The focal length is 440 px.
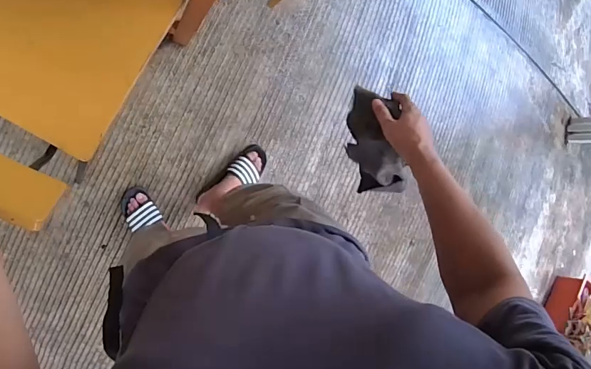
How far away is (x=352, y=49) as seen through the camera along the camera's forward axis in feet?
4.994

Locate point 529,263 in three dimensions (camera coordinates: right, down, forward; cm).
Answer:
(123.6, 41.0, 200.8)

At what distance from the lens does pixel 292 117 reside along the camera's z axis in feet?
4.756

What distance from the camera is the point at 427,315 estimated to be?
11.69 inches

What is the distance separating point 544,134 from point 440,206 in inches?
71.84

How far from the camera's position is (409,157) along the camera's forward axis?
0.619 m

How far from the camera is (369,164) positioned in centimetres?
74.5

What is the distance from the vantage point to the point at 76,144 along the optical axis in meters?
0.833

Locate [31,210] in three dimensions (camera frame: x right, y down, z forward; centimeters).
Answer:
(-36.1, 4.2, 52.7)

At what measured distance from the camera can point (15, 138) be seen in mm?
1108

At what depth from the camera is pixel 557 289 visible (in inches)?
80.12

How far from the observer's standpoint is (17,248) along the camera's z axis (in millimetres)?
1179

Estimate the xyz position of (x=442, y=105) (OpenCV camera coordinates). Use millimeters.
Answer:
(615, -304, 1707)
